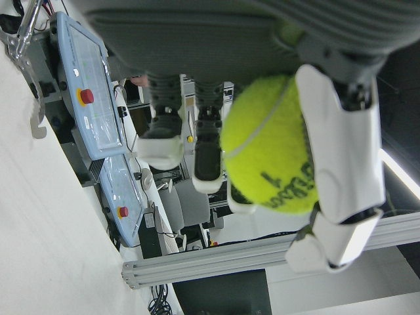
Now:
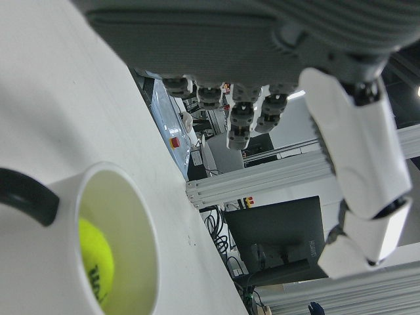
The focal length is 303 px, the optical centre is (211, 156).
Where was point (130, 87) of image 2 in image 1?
[66, 181]
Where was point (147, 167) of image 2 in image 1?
[73, 263]
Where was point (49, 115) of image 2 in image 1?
out of view
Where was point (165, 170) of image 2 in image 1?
[97, 257]
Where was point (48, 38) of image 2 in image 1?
out of view
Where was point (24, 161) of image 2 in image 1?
out of view
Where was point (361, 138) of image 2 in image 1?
moved
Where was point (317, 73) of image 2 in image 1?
on the gripper
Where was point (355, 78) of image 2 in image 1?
on the gripper
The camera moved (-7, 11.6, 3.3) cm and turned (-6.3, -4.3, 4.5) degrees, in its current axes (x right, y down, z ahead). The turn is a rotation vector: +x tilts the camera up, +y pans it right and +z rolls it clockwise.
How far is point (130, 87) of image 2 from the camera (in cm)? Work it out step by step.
In image 1: (66, 181)
Lens distortion: small
Corrected for the turn = (66, 181) rotated by (6.3, 4.3, -4.5) degrees = (95, 157)
Shift in y = 157 - 87 = 70 px
Pixels from centre = 157 - 156 = 1 px
Depth = (focal length × move down - pixels from centre × move ahead) / shift = (303 × 11.6 - 1 × 3.3) / 70 = (3514.8 - 3.3) / 70 = 3511.5 / 70 = 50.2 cm
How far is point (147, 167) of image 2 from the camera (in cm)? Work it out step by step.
In image 1: (73, 263)
Lens distortion: small
Corrected for the turn = (73, 263) rotated by (6.3, 4.3, -4.5) degrees = (110, 233)
Shift in y = 233 - 167 = 66 px
Pixels from centre = 233 - 156 = 77 px
Depth = (focal length × move down - pixels from centre × move ahead) / shift = (303 × 11.6 - 77 × 3.3) / 66 = (3514.8 - 254.1) / 66 = 3260.7 / 66 = 49.4 cm
